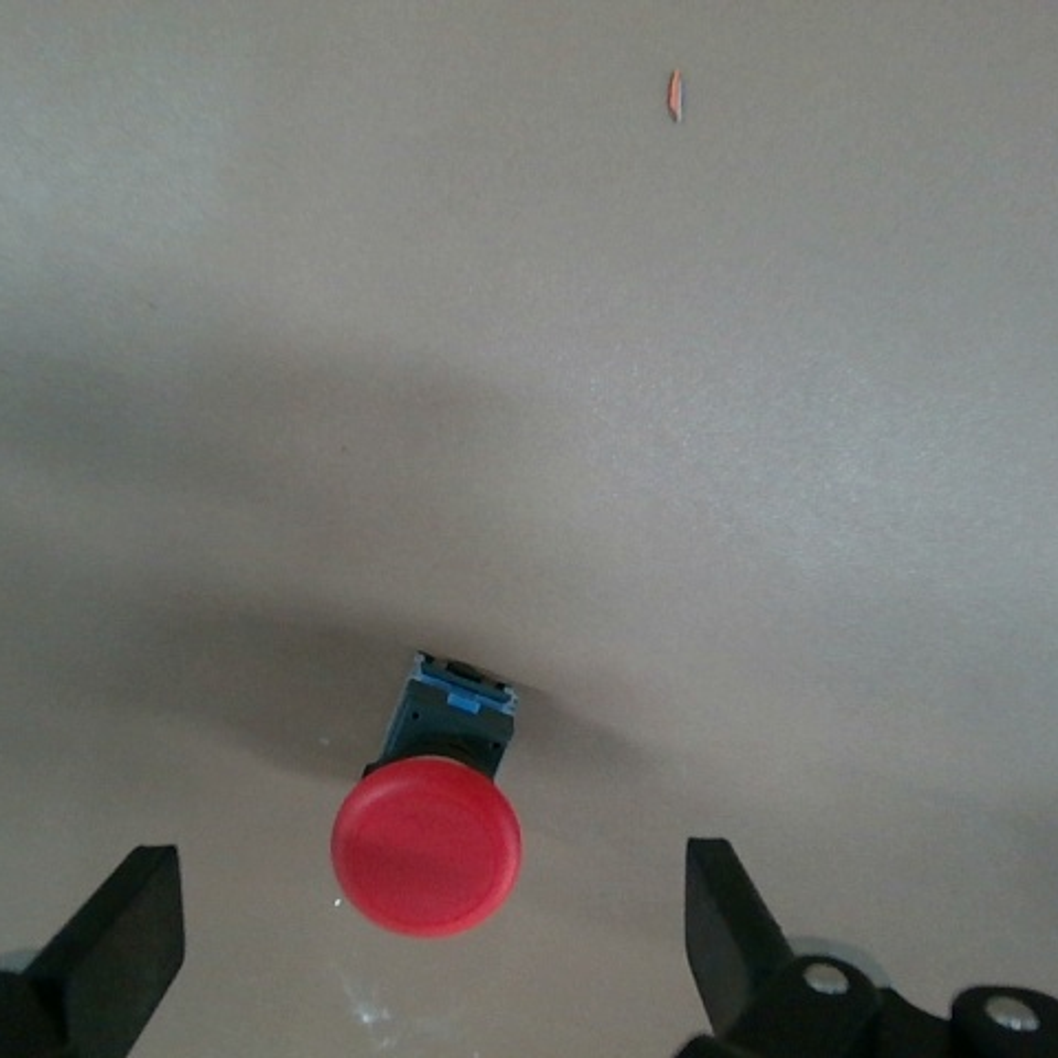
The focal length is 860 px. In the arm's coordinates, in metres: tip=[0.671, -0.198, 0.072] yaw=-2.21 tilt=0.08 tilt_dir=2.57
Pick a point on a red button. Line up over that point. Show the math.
Red button: at (426, 849)
Spot straight below the gripper: (439, 846)
Error right in the image ≈ -0.004 m
Error up in the image ≈ 0.000 m
Image right, in the arm's axes = (cos(yaw), sin(yaw)) = (cos(-2.21), sin(-2.21)) = (-0.597, -0.803)
Image up, in the arm's axes = (-sin(yaw), cos(yaw)) = (0.803, -0.597)
Move = error right × image right + error up × image up = -0.004 × (-0.597, -0.803) + 0.000 × (0.803, -0.597) = (0.002, 0.003) m
Target = tip + move = (0.671, -0.198) + (0.002, 0.003) = (0.673, -0.195) m
Distance to move = √(0.002² + 0.003²) = 0.004 m
Already lined up (within 0.02 m)? 0.004 < 0.02, so yes
